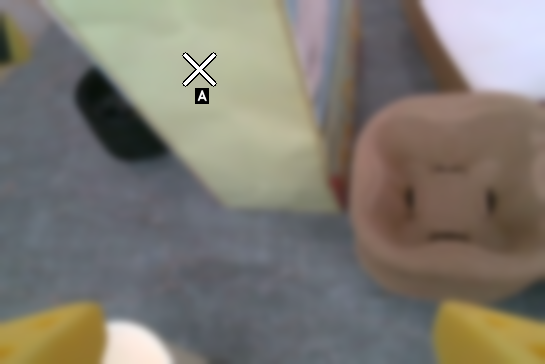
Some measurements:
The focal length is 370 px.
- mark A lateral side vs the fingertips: Left.
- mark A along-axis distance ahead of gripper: 12.6 centimetres.
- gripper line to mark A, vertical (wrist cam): 4.0 centimetres up.
